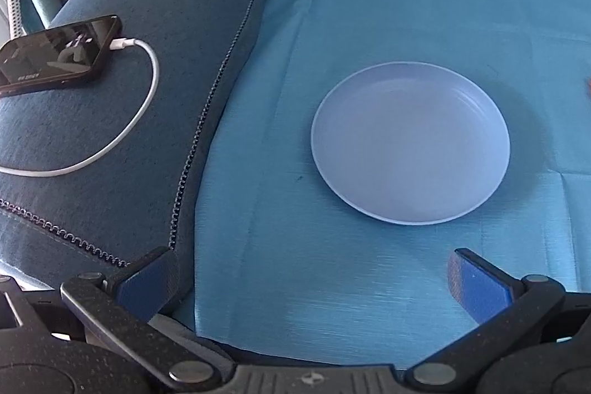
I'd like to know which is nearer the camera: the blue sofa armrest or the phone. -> the phone
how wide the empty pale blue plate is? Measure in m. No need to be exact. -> 0.20 m
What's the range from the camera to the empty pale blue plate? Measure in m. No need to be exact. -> 0.42 m
